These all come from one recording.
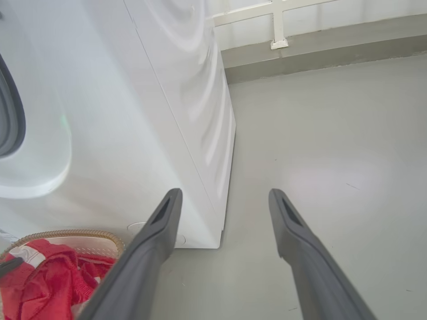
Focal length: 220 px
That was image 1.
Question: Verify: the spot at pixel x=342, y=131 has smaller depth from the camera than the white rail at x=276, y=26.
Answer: yes

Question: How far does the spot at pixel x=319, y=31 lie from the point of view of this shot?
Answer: 91.6 cm

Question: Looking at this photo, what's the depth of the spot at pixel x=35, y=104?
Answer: 23.3 cm

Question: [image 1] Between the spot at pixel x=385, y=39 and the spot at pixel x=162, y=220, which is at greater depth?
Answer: the spot at pixel x=385, y=39

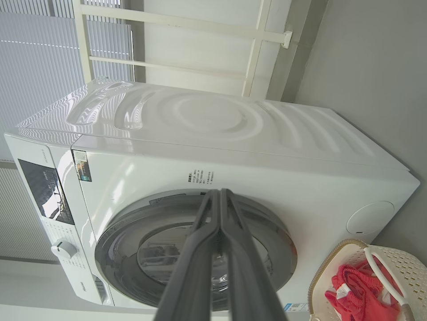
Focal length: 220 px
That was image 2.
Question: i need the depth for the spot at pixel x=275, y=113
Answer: 63.7 cm

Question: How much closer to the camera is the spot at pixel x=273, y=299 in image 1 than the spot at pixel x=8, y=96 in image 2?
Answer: 84.9 cm

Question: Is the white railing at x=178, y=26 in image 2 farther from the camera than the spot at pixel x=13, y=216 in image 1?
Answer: yes

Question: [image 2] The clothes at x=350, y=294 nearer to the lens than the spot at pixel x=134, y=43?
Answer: yes

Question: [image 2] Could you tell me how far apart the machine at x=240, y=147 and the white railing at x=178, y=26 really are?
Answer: 83.1 cm

